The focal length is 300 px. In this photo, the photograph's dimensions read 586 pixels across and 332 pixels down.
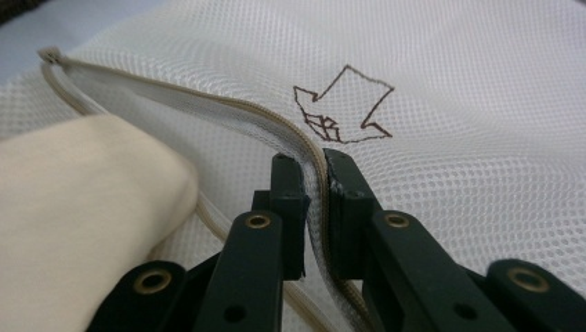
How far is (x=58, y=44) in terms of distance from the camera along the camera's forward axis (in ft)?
0.713

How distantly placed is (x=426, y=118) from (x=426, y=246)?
154 millimetres

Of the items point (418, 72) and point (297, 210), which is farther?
point (418, 72)

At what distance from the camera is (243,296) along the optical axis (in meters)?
0.051

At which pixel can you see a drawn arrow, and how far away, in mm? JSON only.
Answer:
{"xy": [346, 104], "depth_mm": 202}

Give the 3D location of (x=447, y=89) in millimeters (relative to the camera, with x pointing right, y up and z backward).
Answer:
(111, 55, -215)

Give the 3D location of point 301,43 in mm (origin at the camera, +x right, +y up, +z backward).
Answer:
(7, 92, -227)

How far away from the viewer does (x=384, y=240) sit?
0.067 metres

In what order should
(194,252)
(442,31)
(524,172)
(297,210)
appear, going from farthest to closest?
(442,31) > (524,172) > (194,252) > (297,210)

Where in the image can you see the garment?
(76, 208)

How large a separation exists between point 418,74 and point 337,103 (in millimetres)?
69

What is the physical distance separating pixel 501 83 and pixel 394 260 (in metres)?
0.219

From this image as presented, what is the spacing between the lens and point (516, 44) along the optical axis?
0.232 metres

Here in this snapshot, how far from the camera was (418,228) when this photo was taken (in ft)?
0.228

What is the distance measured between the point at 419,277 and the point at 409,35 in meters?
0.227

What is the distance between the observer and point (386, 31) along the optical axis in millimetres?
235

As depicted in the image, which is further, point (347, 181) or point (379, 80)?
point (379, 80)

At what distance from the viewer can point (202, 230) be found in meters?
0.152

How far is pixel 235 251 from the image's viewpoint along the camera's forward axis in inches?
2.46
